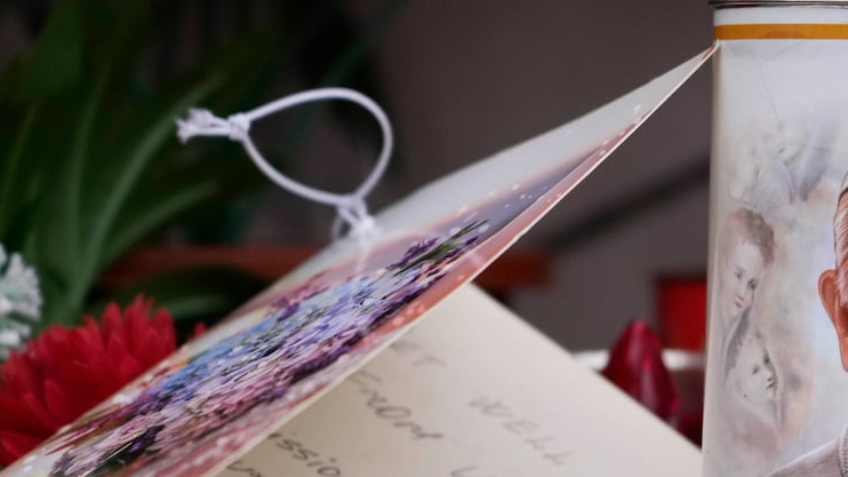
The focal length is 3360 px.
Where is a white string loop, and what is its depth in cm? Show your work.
Position in the image: (337, 203)
Edges: (190, 111), (376, 184)
Apparent size = sqrt((376 - 190)^2 + (184 - 111)^2) = 200 px
Actual size: about 3.9 cm
Distance = focal length * actual size / apparent size = 3360 * 3.9 / 200 = 65.5 cm
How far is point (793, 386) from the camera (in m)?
0.546
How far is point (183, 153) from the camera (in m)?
0.802
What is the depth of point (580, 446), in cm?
62.6
